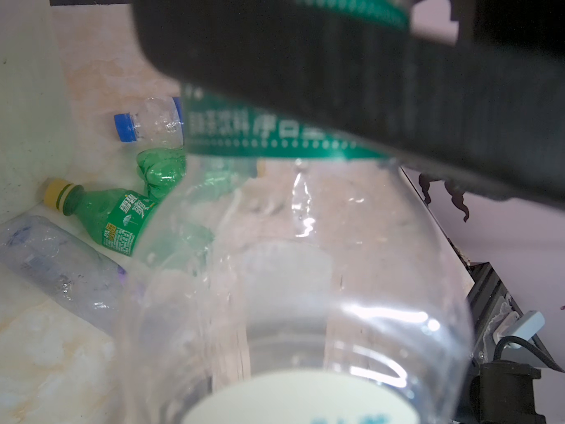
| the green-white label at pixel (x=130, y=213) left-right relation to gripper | left |
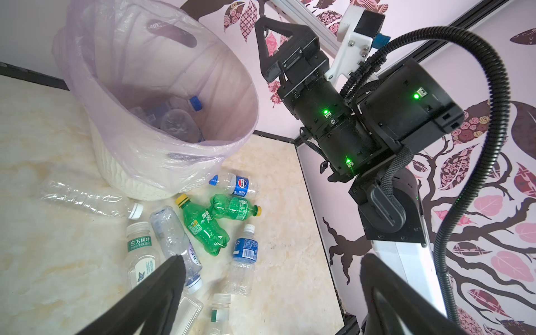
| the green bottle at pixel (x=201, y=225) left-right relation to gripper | left |
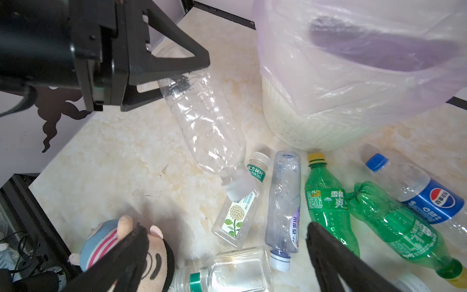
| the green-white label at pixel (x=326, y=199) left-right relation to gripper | right |
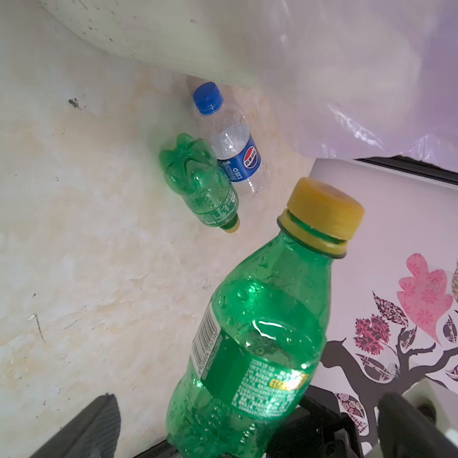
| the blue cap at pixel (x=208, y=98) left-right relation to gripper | left |
